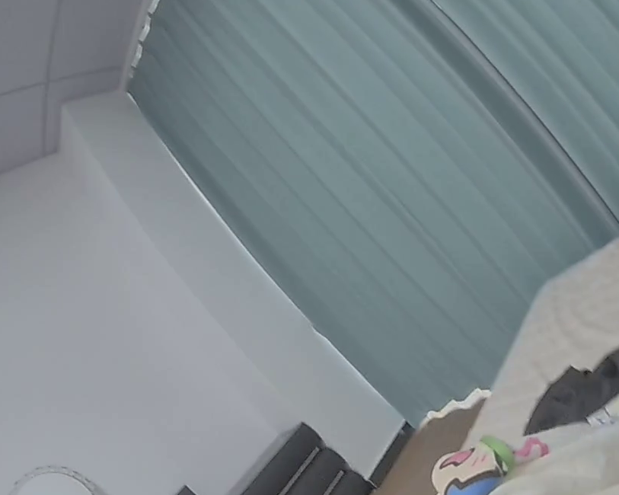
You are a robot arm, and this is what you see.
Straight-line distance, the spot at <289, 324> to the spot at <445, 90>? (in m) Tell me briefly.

Estimated: 1.51 m.

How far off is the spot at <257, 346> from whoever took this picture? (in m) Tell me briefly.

It's 2.15 m away.

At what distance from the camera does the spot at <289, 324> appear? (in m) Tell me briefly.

It's about 2.29 m away.

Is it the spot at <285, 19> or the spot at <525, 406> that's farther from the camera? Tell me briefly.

The spot at <285, 19> is farther.

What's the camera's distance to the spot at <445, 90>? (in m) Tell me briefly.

Estimated at 1.34 m.

